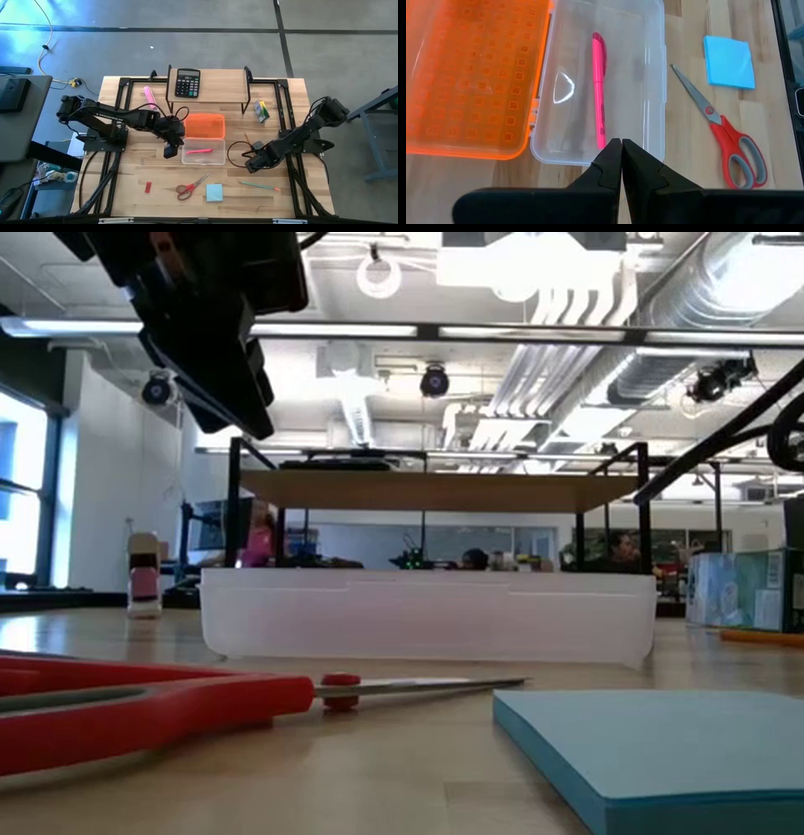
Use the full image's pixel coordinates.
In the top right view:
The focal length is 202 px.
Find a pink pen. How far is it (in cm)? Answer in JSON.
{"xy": [599, 81], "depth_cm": 23.5}
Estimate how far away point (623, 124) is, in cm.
24.3
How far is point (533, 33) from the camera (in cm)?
24.3
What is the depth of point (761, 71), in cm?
31.6
